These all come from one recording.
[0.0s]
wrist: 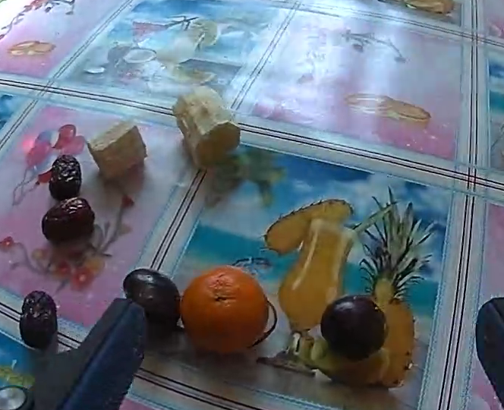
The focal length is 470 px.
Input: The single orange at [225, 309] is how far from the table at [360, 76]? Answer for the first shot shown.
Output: 19.1 cm.
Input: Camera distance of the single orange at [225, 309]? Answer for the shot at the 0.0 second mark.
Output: 18.1 cm.
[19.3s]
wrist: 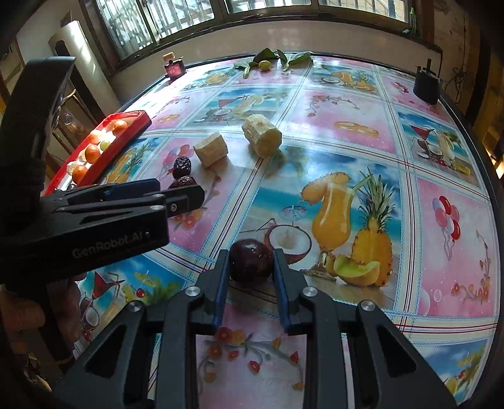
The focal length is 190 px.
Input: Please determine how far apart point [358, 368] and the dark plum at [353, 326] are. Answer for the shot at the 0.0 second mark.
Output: 2.5 cm.
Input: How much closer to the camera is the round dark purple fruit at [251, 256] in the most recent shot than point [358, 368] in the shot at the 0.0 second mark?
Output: 8.3 cm.
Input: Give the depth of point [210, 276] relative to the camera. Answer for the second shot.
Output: 9.1 cm.
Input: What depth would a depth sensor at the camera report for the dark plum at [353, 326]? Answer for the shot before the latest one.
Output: 18.0 cm.
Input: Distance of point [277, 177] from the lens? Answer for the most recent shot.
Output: 16.7 cm.
